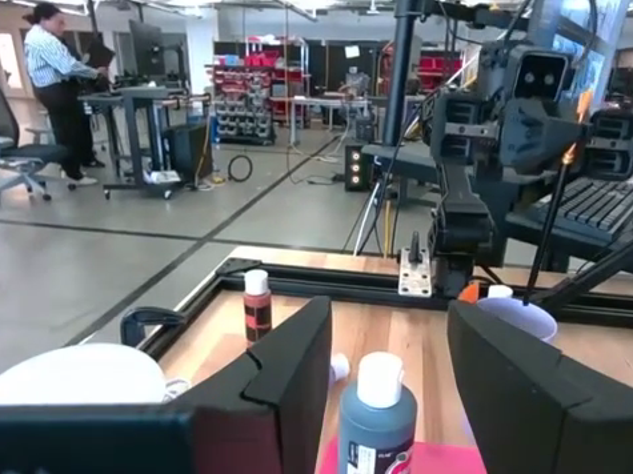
camera-nearest of the surface at 87,288 and the surface at 245,63: The surface at 87,288
depth at the surface at 224,67: 5.09 metres
depth difference (the surface at 293,108 farther than the surface at 321,344): 5.26 metres
the surface at 480,372 z-depth: 0.08 metres
the surface at 323,328 depth (from camera): 0.09 metres
